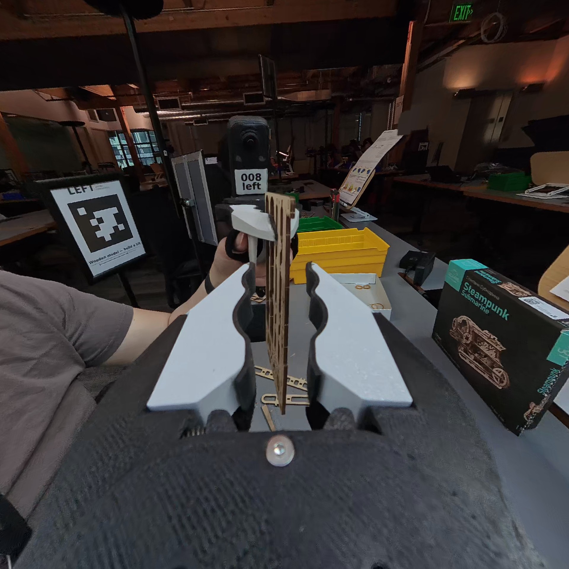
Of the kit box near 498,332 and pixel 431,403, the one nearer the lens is pixel 431,403.
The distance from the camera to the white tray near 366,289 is 67 cm.
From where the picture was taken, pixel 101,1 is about 126 cm away.
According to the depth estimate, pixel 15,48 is 375 cm from the camera.
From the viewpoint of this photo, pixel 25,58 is 382 cm away.
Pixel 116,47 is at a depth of 385 cm.
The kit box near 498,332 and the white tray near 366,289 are 36 cm apart.
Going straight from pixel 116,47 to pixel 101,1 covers 389 cm.
